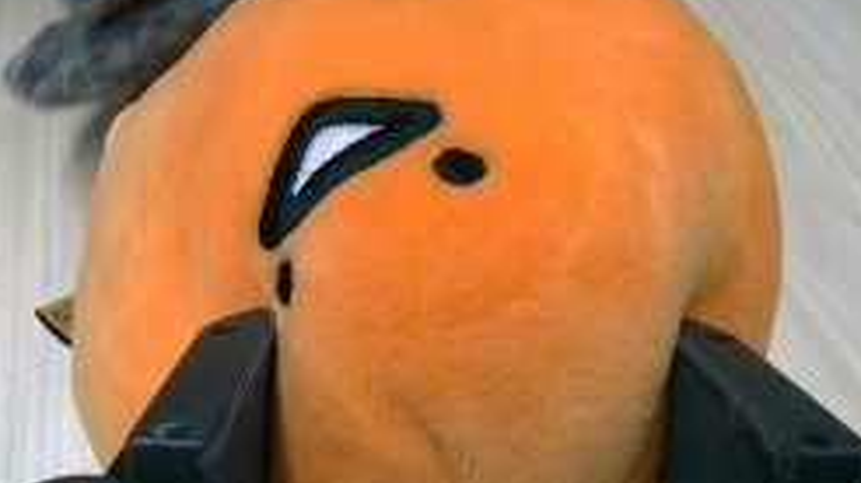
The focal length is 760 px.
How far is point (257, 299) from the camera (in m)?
0.09
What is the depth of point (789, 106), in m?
0.26
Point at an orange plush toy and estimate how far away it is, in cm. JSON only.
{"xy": [439, 162], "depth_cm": 8.6}
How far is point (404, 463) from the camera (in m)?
0.08
